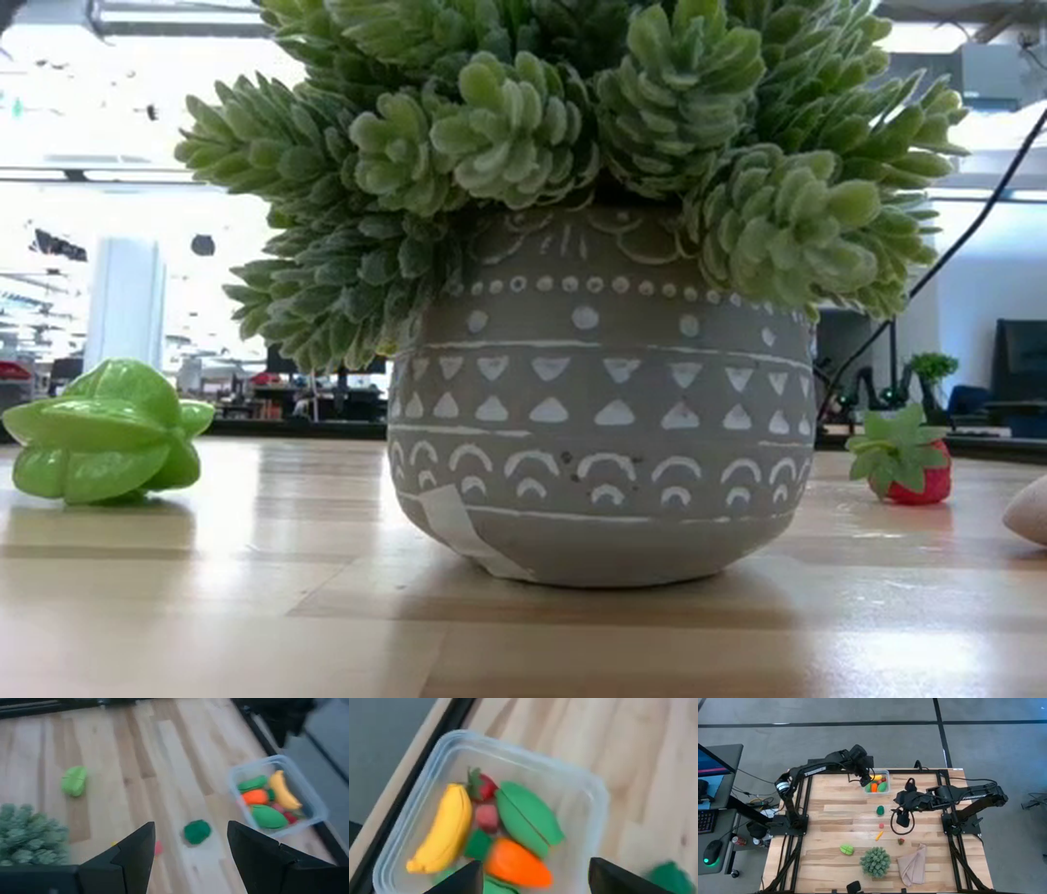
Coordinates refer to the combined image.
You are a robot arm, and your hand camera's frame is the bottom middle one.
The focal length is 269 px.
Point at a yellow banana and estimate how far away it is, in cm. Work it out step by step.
Location: (443, 828)
Opposite edges: (425, 873), (467, 793)
Size in pixels = √((467 - 425)² + (873 - 793)²) = 90 px
Real size ≈ 8.9 cm
Depth = focal length × real size / size in pixels = 269 × 8.9 / 90 = 26.6 cm
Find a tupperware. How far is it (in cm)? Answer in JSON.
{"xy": [490, 838], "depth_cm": 26.4}
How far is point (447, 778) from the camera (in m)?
0.31
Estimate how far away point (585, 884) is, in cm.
29.2
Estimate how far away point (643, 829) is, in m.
0.31
